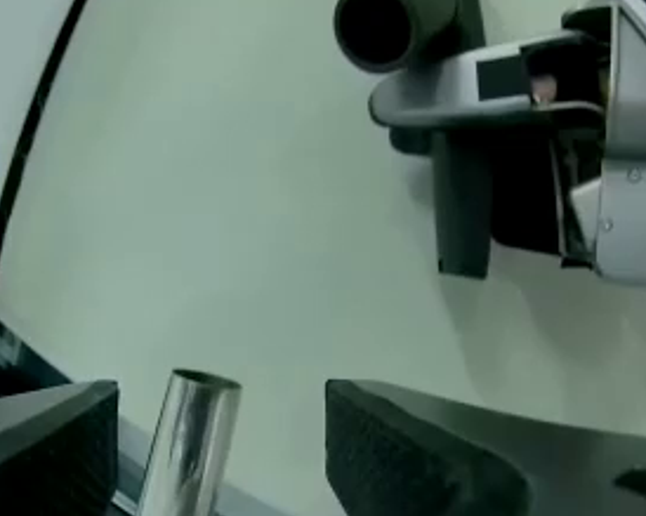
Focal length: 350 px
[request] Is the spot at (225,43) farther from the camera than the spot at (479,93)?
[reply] yes
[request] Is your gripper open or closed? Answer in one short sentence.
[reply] My gripper is open.
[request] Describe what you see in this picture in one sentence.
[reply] A shiny metal tube stands near two dark gripper fingers at the bottom, with a pale greenish-grey surface behind them and a grey and black mechanical device at the upper right.
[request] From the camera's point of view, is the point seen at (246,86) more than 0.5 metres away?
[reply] no
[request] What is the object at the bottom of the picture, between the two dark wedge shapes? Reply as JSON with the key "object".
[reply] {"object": "shiny metal tube"}
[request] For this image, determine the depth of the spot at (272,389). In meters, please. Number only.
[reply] 0.242
